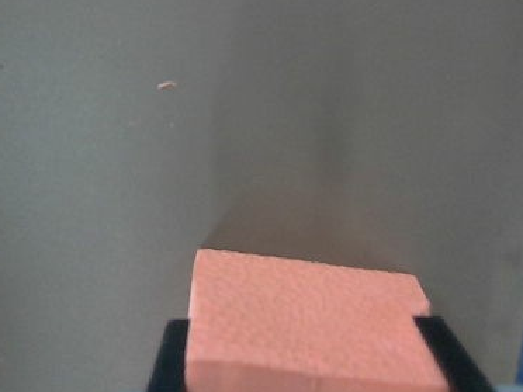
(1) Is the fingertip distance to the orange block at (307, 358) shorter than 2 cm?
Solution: no
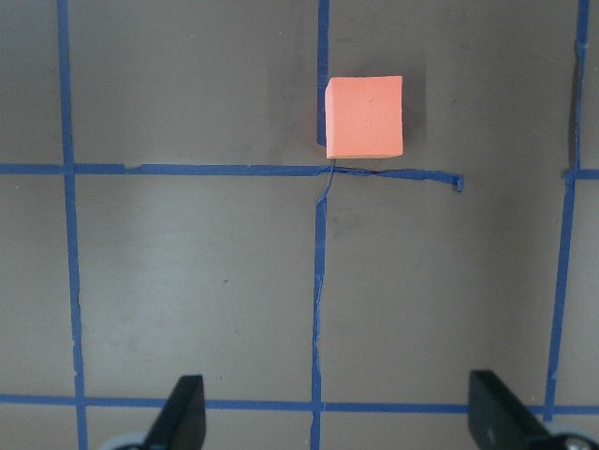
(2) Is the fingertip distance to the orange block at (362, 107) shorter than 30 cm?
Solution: yes
